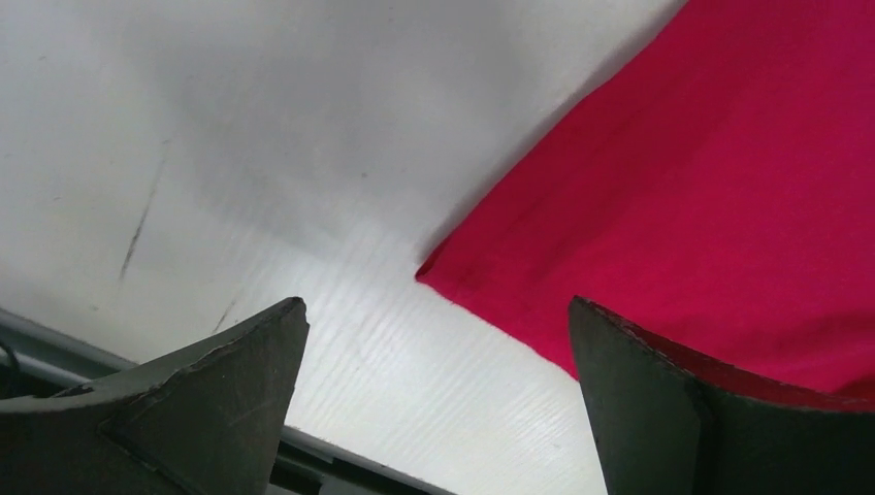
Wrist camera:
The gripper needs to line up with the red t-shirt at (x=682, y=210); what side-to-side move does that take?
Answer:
9.0 centimetres right
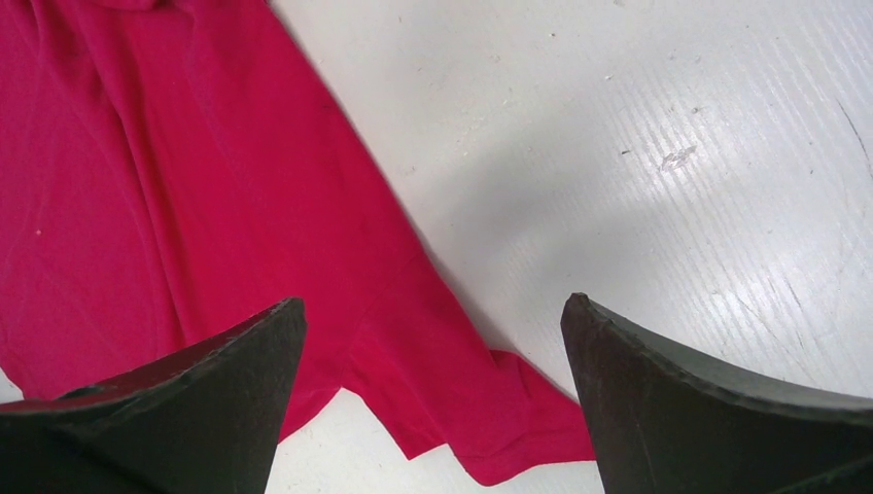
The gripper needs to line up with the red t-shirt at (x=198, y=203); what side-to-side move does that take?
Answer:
17.5 centimetres left
